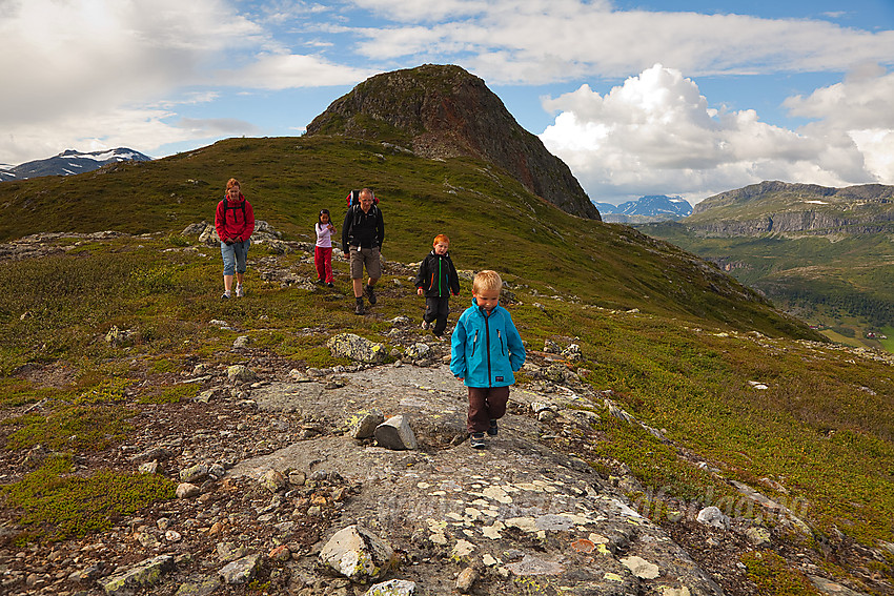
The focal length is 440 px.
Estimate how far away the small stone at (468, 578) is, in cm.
478.9
